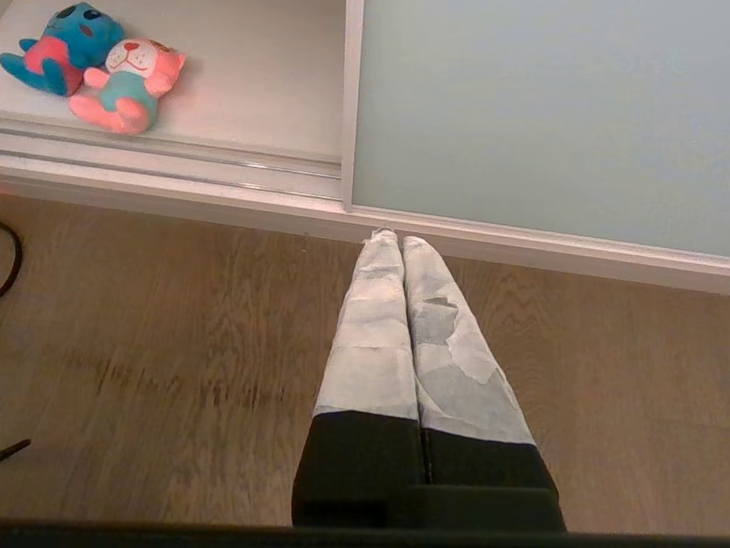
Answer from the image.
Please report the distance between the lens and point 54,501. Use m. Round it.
about 0.62 meters
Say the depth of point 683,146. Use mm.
about 577 millimeters
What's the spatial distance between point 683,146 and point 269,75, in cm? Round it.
about 63 centimeters
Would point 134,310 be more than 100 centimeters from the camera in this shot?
no
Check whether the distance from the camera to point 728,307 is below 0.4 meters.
no
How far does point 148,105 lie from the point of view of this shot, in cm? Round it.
about 74 centimeters
